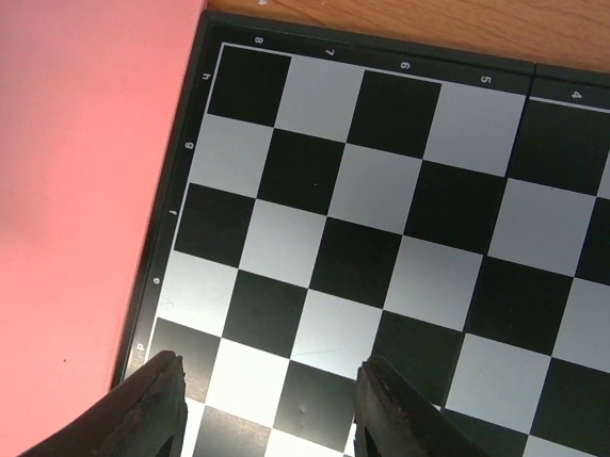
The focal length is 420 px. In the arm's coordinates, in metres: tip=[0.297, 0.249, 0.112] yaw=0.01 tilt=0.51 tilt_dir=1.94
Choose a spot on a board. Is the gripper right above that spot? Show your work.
Board: pixel (392, 199)
Going straight down, the gripper lands at: (313, 315)
Error right in the image ≈ 0.032 m
Error up in the image ≈ 0.049 m
Image right, in the arm's axes = (cos(yaw), sin(yaw)) = (cos(0.01), sin(0.01)) = (1.000, 0.010)
Image up, in the arm's axes = (-sin(yaw), cos(yaw)) = (-0.010, 1.000)
Move = error right * image right + error up * image up = 0.032 * (1.000, 0.010) + 0.049 * (-0.010, 1.000) = (0.032, 0.049) m
New position = tip + move = (0.297, 0.249) + (0.032, 0.049) = (0.329, 0.298) m
Distance to move = sqrt(0.032^2 + 0.049^2) = 0.059 m
Lined up (within 0.02 m)? 0.059 >= 0.02, so no
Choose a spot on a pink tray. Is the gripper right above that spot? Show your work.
Pink tray: pixel (73, 63)
Going straight down, the gripper lands at: (313, 315)
Error right in the image ≈ -0.126 m
Error up in the image ≈ 0.123 m
Image right, in the arm's axes = (cos(yaw), sin(yaw)) = (cos(0.01), sin(0.01)) = (1.000, 0.010)
Image up, in the arm's axes = (-sin(yaw), cos(yaw)) = (-0.010, 1.000)
Move = error right * image right + error up * image up = -0.126 * (1.000, 0.010) + 0.123 * (-0.010, 1.000) = (-0.127, 0.122) m
New position = tip + move = (0.297, 0.249) + (-0.127, 0.122) = (0.170, 0.371) m
Distance to move = sqrt((-0.127)^2 + 0.122^2) = 0.176 m
Lined up (within 0.02 m)? 0.176 >= 0.02, so no
